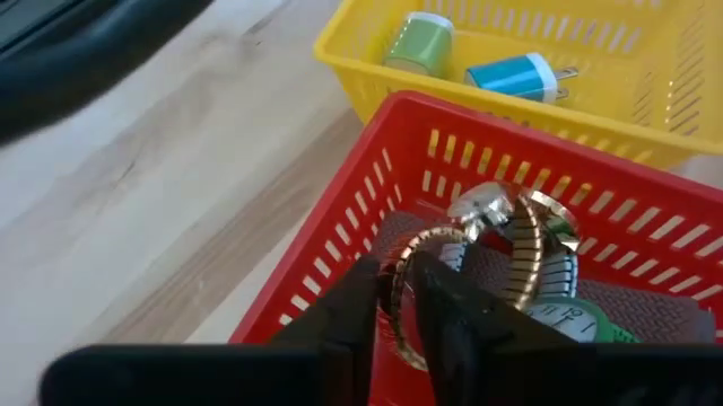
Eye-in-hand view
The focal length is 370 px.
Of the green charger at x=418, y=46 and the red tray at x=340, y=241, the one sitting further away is the green charger.
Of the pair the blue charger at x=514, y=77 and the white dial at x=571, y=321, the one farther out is the blue charger.
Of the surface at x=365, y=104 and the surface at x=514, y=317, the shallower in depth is the surface at x=514, y=317.
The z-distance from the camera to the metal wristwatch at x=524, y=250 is 11.6cm.
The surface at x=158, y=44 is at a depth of 25.4cm.
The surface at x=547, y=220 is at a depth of 11.9cm.
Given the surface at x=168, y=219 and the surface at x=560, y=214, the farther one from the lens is the surface at x=168, y=219.
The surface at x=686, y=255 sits 12.3cm from the camera.
